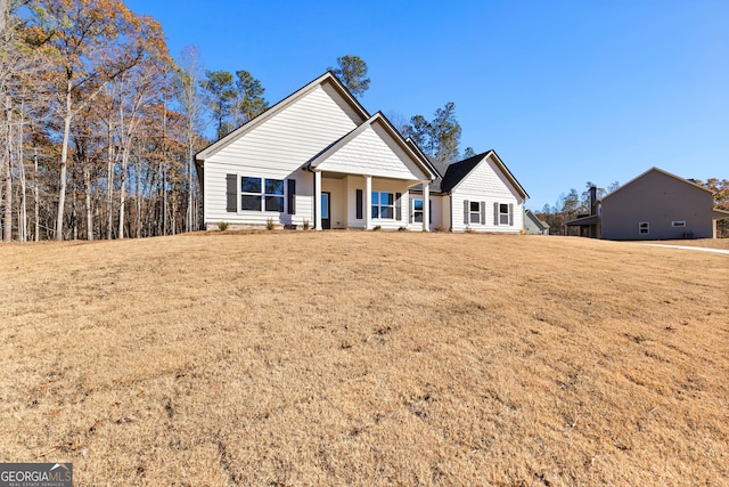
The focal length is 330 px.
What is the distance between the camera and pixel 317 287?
5.77 metres

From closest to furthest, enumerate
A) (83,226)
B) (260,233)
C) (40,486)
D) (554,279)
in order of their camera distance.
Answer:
(40,486)
(554,279)
(260,233)
(83,226)

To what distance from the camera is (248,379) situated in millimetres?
3139

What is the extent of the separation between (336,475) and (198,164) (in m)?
14.5

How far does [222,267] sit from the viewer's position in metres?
6.93

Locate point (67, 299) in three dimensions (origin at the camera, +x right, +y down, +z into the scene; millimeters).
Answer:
(-4764, 896, 5230)

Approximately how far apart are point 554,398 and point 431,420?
1.21 meters

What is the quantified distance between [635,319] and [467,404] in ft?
12.0

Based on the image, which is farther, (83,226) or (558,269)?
(83,226)

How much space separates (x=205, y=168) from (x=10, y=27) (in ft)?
36.7

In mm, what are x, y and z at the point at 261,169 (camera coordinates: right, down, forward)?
(-4497, -3230, 14211)

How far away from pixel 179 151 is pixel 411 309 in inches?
1212

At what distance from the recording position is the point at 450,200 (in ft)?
64.3

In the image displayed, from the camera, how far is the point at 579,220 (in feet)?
134

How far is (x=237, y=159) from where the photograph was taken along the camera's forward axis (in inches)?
543

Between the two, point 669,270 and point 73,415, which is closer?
point 73,415

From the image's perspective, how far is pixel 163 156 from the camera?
27.3 m

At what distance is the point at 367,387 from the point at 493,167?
21.0 meters

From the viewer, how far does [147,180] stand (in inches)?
1276

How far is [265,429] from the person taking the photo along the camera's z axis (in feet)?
8.30

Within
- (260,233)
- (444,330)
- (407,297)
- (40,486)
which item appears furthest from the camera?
(260,233)

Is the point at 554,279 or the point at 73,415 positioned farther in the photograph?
the point at 554,279

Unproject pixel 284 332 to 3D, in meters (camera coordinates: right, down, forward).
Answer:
(-1.01, 1.12, 4.11)
